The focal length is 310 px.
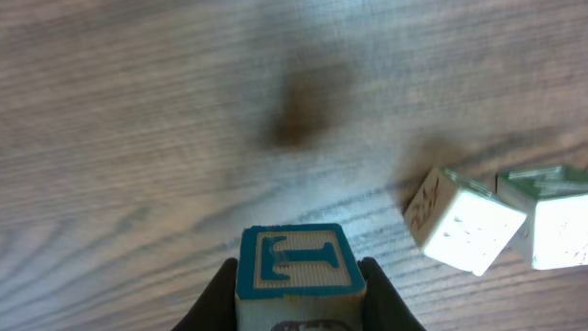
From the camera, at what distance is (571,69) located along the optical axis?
4.93 inches

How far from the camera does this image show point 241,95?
5.41 inches

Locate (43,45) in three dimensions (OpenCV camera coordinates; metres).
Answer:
(-0.109, -0.052, 0.135)

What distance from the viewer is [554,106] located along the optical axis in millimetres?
130

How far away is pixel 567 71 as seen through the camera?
126 mm

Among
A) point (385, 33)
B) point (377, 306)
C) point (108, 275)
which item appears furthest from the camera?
point (108, 275)

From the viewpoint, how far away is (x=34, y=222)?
16.7 cm

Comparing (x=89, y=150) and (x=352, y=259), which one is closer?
(x=352, y=259)

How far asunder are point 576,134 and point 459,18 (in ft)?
0.24

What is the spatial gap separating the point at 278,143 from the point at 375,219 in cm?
6.1

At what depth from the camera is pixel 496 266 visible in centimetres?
15.8

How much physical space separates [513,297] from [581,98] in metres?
0.10

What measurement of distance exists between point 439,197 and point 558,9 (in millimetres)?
86

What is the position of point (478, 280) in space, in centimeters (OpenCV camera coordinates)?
(9.7, 6.1, 16.2)

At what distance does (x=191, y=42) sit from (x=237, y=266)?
0.315 feet

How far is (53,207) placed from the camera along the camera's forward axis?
16.3 centimetres

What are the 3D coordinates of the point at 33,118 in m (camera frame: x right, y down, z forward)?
(-0.123, -0.022, 0.147)

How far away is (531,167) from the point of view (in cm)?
14.0

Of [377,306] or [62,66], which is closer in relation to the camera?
[377,306]

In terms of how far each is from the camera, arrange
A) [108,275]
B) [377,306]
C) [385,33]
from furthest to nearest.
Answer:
[108,275]
[385,33]
[377,306]

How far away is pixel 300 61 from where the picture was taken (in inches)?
5.17

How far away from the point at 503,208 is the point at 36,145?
0.685ft

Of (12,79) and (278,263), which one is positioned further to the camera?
(12,79)
